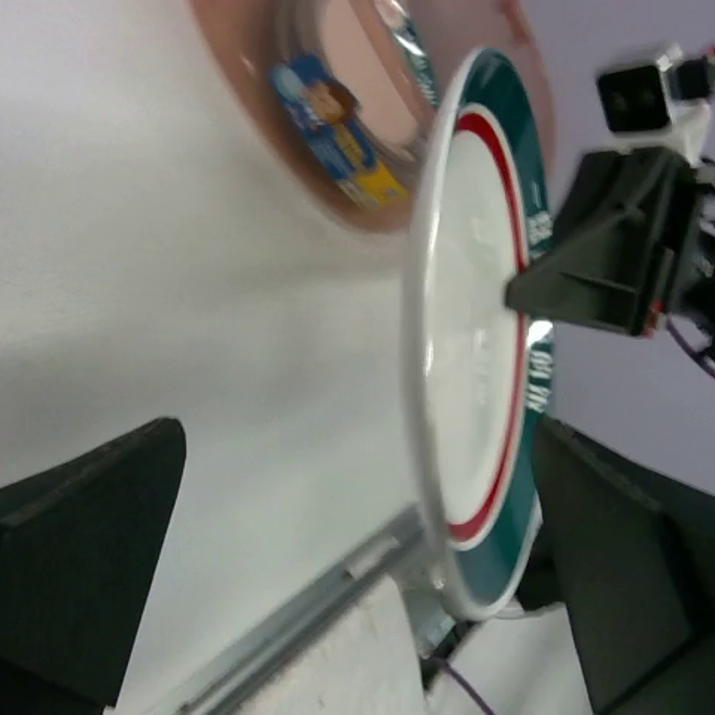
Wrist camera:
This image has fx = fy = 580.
the plate located at column 478, row 361 left or right of hand: Right.
forward gap from the gripper tips along the gripper's axis to the plate located at column 478, row 361: 0.083m.
